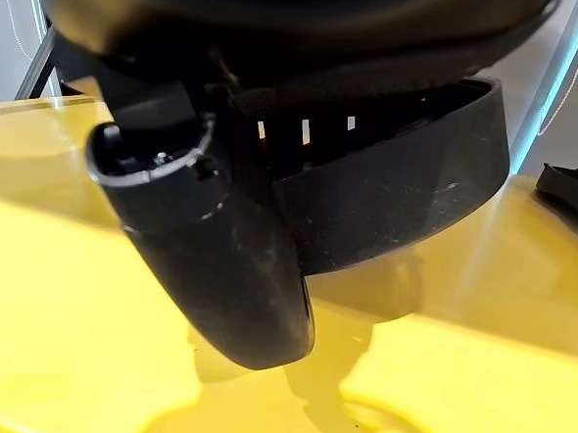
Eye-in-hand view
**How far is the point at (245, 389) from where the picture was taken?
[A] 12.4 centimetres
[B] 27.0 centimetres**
[A] 12.4 centimetres

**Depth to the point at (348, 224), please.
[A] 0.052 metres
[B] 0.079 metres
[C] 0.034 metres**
[B] 0.079 metres

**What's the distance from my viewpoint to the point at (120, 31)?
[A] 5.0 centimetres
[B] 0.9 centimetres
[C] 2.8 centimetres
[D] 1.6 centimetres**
[A] 5.0 centimetres

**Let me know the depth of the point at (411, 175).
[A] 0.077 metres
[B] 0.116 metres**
[A] 0.077 metres

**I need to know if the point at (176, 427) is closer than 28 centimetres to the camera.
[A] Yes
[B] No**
[A] Yes

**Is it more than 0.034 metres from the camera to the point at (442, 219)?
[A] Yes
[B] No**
[A] Yes

